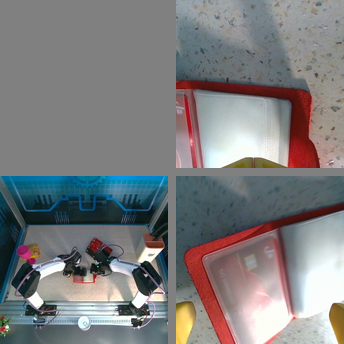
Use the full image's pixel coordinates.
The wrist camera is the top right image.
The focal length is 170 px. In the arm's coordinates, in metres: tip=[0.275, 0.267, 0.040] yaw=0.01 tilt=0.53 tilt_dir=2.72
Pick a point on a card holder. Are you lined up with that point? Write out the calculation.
Card holder: at (301, 127)
Going straight down, the gripper lands at: (269, 147)
Error right in the picture ≈ 0.018 m
Error up in the picture ≈ 0.016 m
Picture right, in the arm's axes = (cos(yaw), sin(yaw)) = (cos(0.01), sin(0.01)) = (1.000, 0.010)
Picture up, in the arm's axes = (-sin(yaw), cos(yaw)) = (-0.010, 1.000)
Move = error right · picture right + error up · picture up = 0.018 · (1.000, 0.010) + 0.016 · (-0.010, 1.000) = (0.018, 0.016) m
New position = tip + move = (0.275, 0.267) + (0.018, 0.016) = (0.293, 0.283) m
Length of the move = √(0.018² + 0.016²) = 0.024 m
Lined up (within 0.02 m)? 0.024 ≥ 0.02, so no
